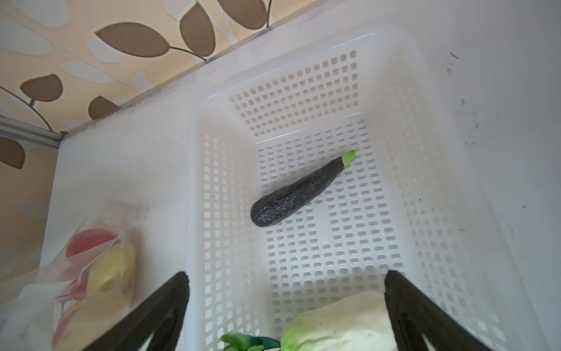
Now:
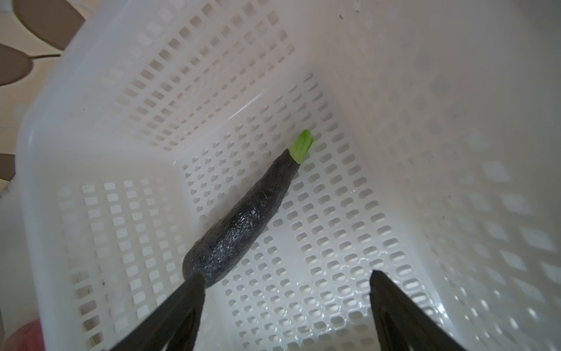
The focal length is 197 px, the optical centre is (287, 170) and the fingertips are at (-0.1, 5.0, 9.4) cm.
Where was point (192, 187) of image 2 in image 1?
[262, 164]
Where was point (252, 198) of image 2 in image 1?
[314, 176]
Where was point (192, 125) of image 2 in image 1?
[280, 125]
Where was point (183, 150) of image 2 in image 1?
[265, 139]
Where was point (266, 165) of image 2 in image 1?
[320, 164]
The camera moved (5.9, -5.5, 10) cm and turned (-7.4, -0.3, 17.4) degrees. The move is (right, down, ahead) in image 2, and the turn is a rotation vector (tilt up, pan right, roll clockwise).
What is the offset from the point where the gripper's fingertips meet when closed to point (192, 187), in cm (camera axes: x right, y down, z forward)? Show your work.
Match in image 1: (262, 164)
Lens distortion: small
Without the rotation = (262, 164) rotated by (7.4, 0.3, -17.4) degrees = (258, 146)
Parallax in x = 258 - 192 = 66 px
Pixels from centre = 258 - 287 = -29 px
Depth = (focal length * move right - pixels from centre * move ahead) / parallax = (197 * 5.9 - (-29) * 10) / 66 = (1162.3 - (-290)) / 66 = 1452.3 / 66 = 22.0 cm
Right of the camera ~ -10.7 cm
Down from the camera ~ 1.7 cm
Offset = (right, down, depth) - fingertips = (-10.7, 1.7, 22.0) - (-0.1, 5.0, 9.4) = (-10.6, -3.3, 12.6) cm
Between the fingers? no
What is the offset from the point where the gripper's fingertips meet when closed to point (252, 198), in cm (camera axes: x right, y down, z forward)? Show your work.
Match in image 1: (314, 176)
Lens distortion: small
Without the rotation = (314, 176) rotated by (7.4, 0.3, -17.4) degrees = (312, 142)
Parallax in x = 312 - 252 = 60 px
Pixels from centre = 312 - 287 = 25 px
Depth = (focal length * move right - pixels from centre * move ahead) / parallax = (197 * 5.9 - 25 * 10) / 60 = (1162.3 - 250) / 60 = 912.3 / 60 = 15.2 cm
Right of the camera ~ -2.7 cm
Down from the camera ~ 2.0 cm
Offset = (right, down, depth) - fingertips = (-2.7, 2.0, 15.2) - (-0.1, 5.0, 9.4) = (-2.6, -3.0, 5.8) cm
Between the fingers? no
